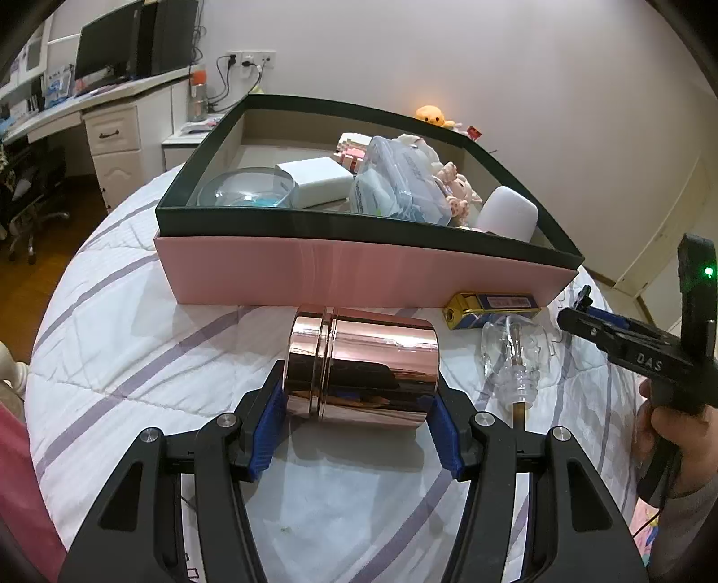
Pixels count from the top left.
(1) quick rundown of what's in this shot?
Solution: A gripper is holding a shiny metallic cylinder over a striped white quilted surface, with a box of assorted items behind it and a desk with a monitor in the background.
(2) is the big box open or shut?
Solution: It's open, with the items inside visible.
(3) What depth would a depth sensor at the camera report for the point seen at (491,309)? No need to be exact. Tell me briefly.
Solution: 16 centimetres, roughly.
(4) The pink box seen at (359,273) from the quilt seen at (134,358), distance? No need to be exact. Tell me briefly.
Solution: Best guess: 12 centimetres.
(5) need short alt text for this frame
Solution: Black gripper jaws clamping a shiny rose-gold cylinder in front of a box of small items.
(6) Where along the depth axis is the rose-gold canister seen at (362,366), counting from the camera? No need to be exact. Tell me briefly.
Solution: The rose-gold canister seen at (362,366) sits about 9 centimetres away.
